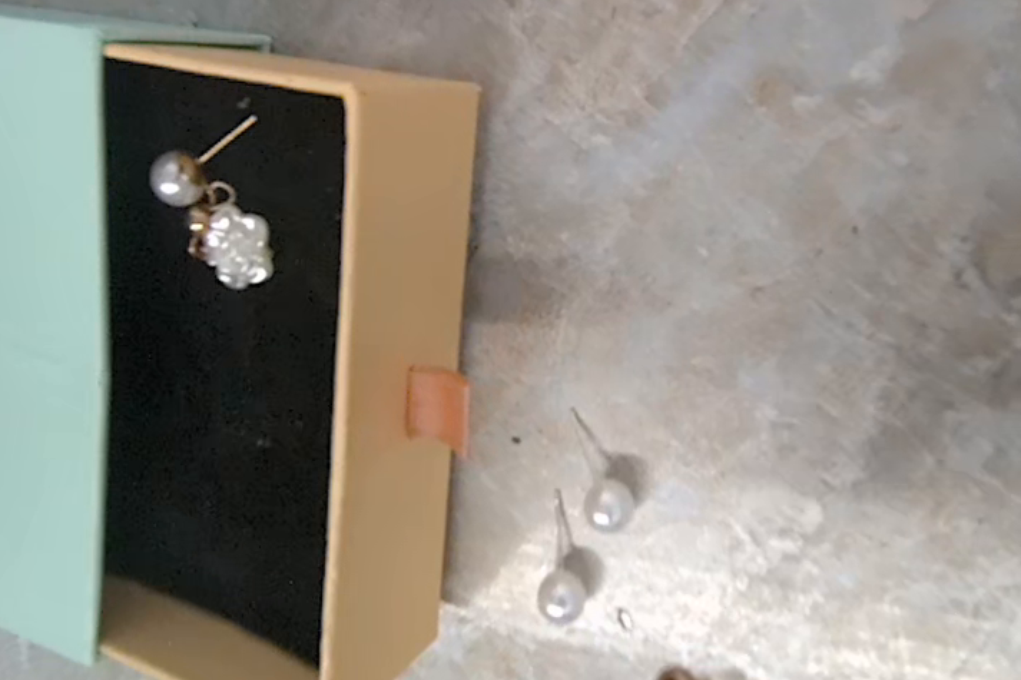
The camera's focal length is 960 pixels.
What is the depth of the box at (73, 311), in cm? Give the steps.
Actual span ≈ 9.2 cm
Opposite edges: (36, 641), (107, 21)
Span in the image = √((107 - 36)² + (641 - 21)²) = 624 px
Depth = focal length · actual span / span in the image = 960 · 9.2 / 624 = 14.2 cm
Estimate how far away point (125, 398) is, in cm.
16.2
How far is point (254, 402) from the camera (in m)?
0.152
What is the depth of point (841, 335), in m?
0.137
